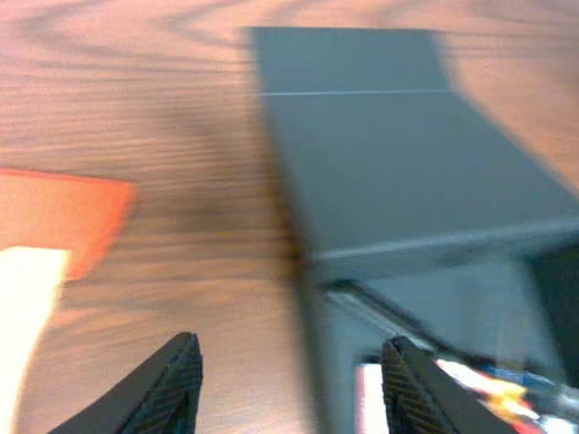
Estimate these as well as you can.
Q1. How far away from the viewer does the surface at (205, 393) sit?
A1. approx. 24.8 centimeters

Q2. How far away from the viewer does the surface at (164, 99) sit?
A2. approx. 31.9 centimeters

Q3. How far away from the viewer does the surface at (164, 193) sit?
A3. approx. 29.1 centimeters

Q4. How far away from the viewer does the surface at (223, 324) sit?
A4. approx. 26.5 centimeters

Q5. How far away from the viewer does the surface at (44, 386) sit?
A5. approx. 23.4 centimeters

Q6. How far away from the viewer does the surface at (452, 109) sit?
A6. approx. 34.4 centimeters

